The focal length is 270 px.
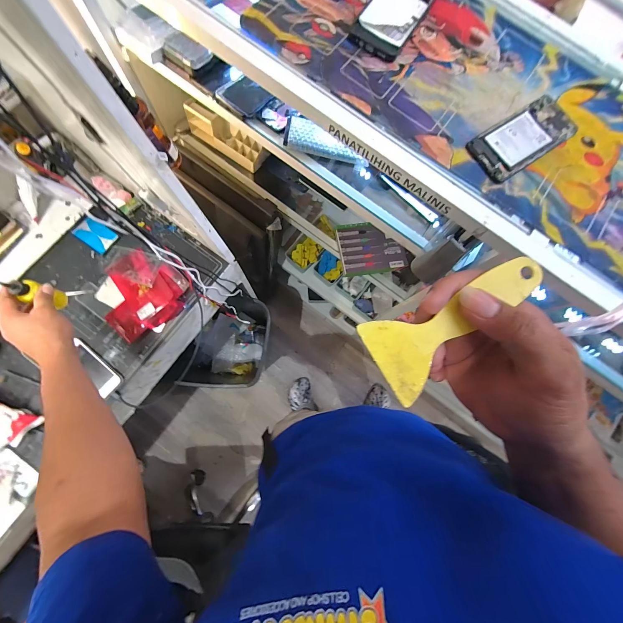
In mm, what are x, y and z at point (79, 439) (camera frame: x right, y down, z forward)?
(-278, 154, 329)

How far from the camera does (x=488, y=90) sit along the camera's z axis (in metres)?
0.390

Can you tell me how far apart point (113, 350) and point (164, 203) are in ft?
1.060

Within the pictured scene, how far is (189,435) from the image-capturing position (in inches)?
49.82

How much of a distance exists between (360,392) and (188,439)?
32.64 inches

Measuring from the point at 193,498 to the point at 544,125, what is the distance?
1.488 m

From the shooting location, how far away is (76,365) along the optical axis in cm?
39.9

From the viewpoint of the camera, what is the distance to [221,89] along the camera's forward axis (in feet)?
1.837

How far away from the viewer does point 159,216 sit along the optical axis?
0.628 m

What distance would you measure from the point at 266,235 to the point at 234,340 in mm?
525

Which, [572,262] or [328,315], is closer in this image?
[572,262]

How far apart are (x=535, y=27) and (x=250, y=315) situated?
1.050m

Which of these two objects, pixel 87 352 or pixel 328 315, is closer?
pixel 87 352

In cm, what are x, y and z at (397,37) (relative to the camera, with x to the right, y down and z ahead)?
(12.5, -39.8, 39.7)

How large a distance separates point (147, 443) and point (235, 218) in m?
1.105

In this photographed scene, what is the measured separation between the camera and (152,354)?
1.928 ft

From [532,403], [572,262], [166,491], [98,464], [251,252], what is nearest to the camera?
[532,403]

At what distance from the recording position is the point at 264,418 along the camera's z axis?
128.1 centimetres

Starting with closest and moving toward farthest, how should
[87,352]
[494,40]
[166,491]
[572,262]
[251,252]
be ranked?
1. [572,262]
2. [494,40]
3. [87,352]
4. [251,252]
5. [166,491]

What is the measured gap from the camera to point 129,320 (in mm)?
583

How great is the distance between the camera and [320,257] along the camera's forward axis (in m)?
1.044

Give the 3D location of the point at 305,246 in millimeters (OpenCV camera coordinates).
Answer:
(-24, -254, 1065)
